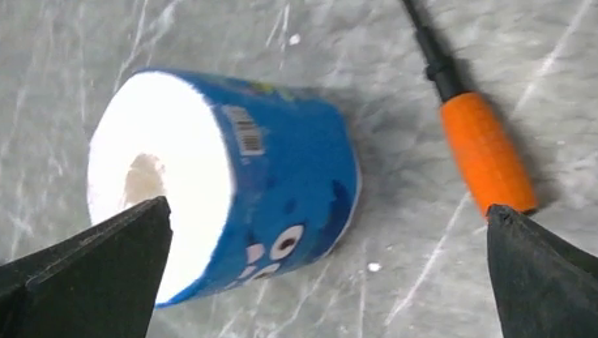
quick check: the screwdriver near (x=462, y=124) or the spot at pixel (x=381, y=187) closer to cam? The screwdriver near (x=462, y=124), I think.
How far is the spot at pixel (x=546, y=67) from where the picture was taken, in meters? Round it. 0.25 m or so.
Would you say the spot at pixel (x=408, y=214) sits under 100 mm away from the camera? no
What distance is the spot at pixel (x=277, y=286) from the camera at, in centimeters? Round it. It's about 37 cm away.
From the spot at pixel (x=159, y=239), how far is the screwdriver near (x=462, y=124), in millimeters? That's roughly 161 mm.
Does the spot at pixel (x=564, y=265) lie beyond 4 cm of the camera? yes
